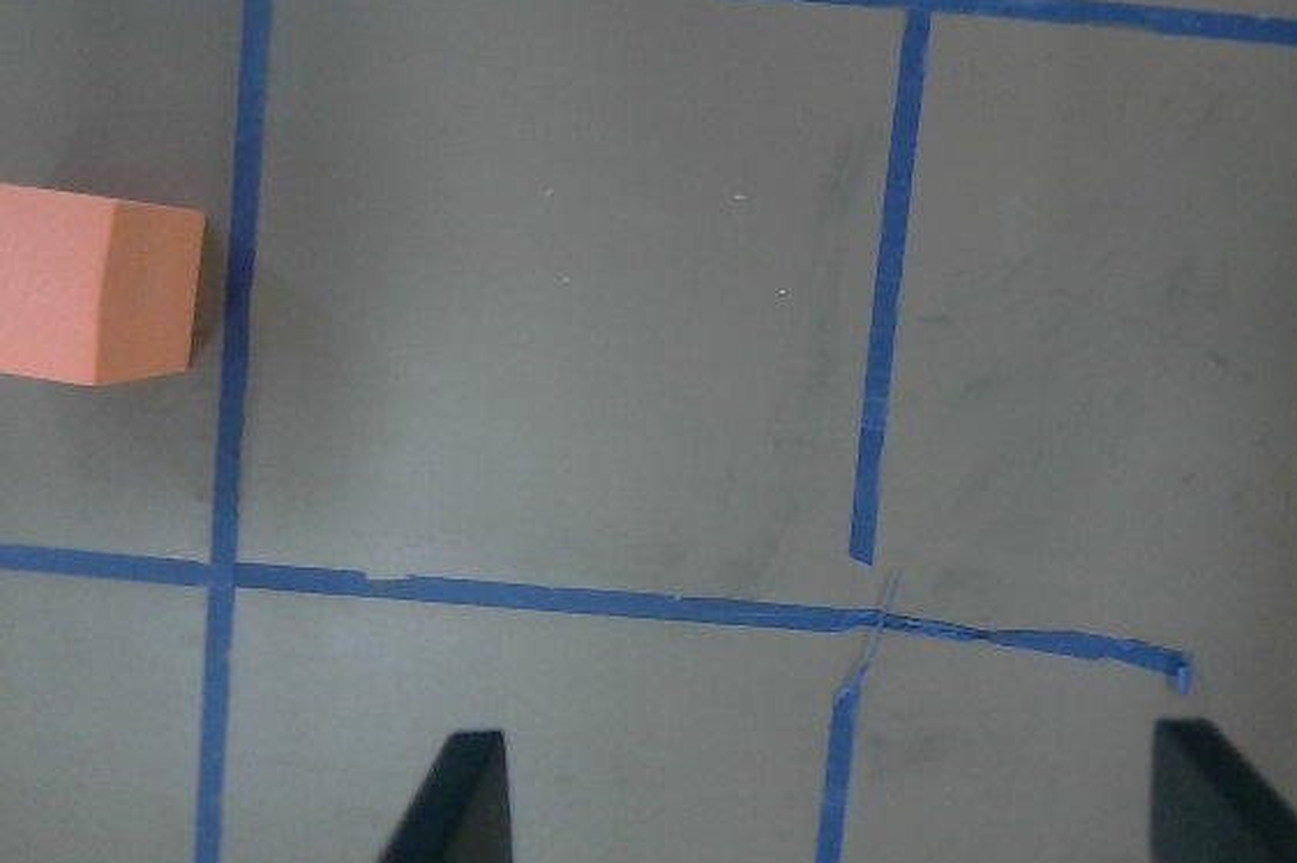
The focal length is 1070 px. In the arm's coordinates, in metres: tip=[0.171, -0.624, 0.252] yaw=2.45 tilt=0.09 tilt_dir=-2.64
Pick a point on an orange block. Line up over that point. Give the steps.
Orange block: at (100, 271)
Going straight down, the gripper lands at: (759, 502)
Offset right in the picture ≈ -0.212 m
Offset up in the picture ≈ 0.090 m
Picture right, in the arm's axes = (cos(yaw), sin(yaw)) = (cos(2.45), sin(2.45)) = (-0.770, 0.638)
Picture up, in the arm's axes = (-sin(yaw), cos(yaw)) = (-0.638, -0.770)
Move = offset right · picture right + offset up · picture up = -0.212 · (-0.770, 0.638) + 0.090 · (-0.638, -0.770) = (0.106, -0.205) m
Goal = tip + move = (0.171, -0.624) + (0.106, -0.205) = (0.277, -0.829) m
Distance to move = √(0.106² + (-0.205)²) = 0.231 m
Already lined up (within 0.02 m)? 0.231 ≥ 0.02, so no
